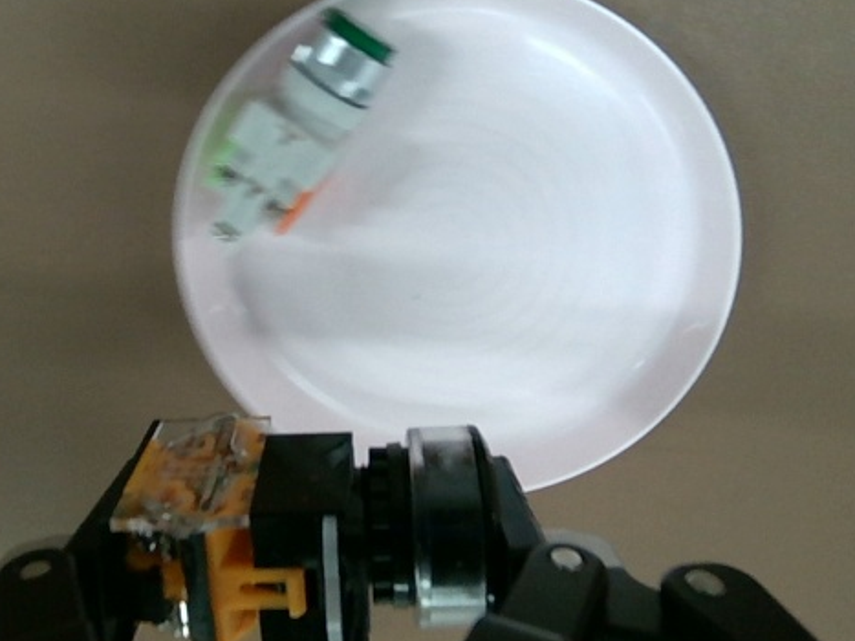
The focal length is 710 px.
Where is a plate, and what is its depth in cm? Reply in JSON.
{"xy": [509, 262], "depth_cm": 25.0}
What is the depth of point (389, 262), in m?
0.256
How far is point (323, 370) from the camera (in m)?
0.270
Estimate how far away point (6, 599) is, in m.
0.102
